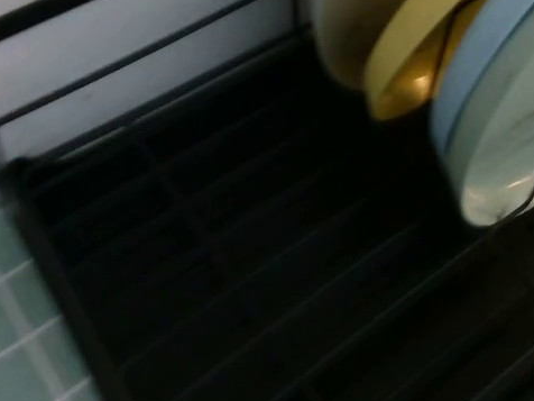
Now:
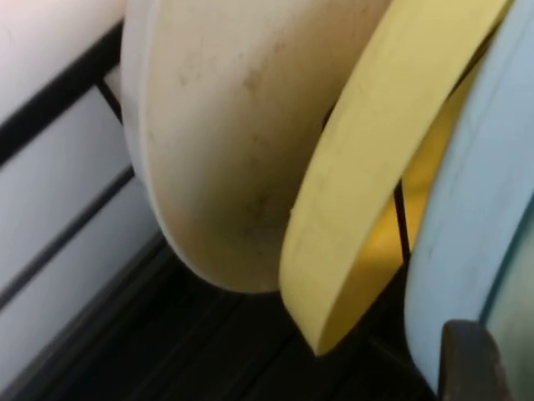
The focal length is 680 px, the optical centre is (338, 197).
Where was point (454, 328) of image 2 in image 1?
on the gripper
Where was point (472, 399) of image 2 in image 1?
on the gripper
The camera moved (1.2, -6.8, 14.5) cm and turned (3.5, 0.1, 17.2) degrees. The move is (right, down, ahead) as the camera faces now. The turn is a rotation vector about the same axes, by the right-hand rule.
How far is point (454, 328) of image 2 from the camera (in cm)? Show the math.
Match in image 1: it moves with the camera, so can't triangulate
Depth by eye ≈ 10.8 cm
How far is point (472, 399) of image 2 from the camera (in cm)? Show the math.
Match in image 1: it moves with the camera, so can't triangulate
Depth by eye ≈ 8.6 cm
